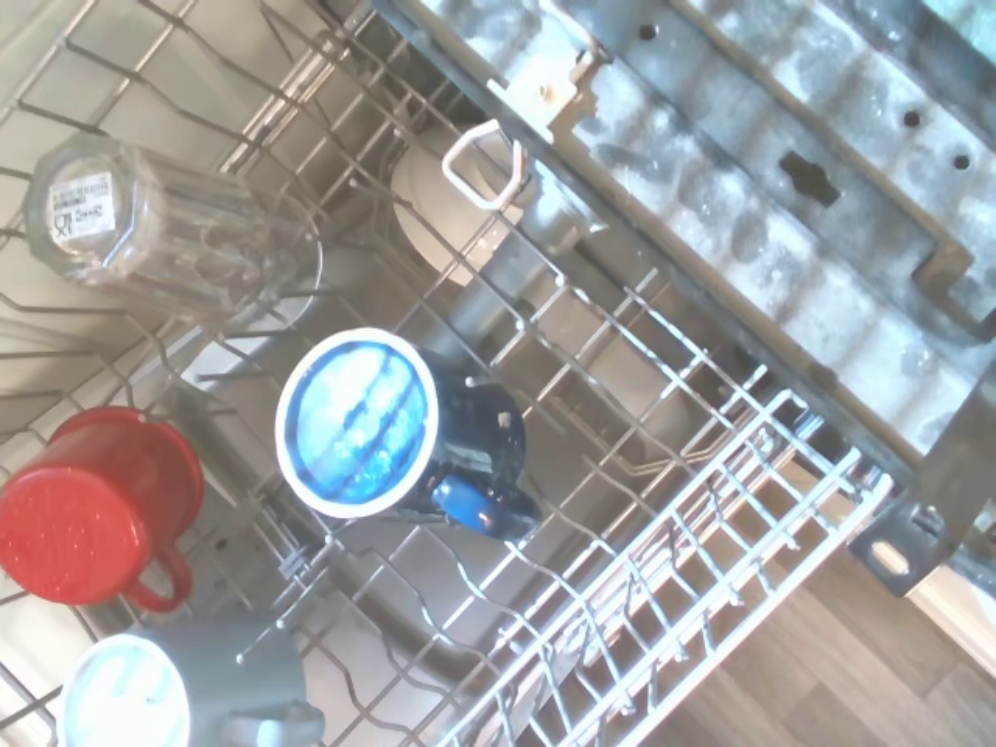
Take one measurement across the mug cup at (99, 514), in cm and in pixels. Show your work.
True size ≈ 11.2 cm
Endpoints: (93, 603), (108, 407)
Size in pixels = √((108 − 93)² + (603 − 407)²) = 197 px
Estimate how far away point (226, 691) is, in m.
0.44
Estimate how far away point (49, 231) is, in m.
0.41
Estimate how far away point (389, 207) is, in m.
0.55
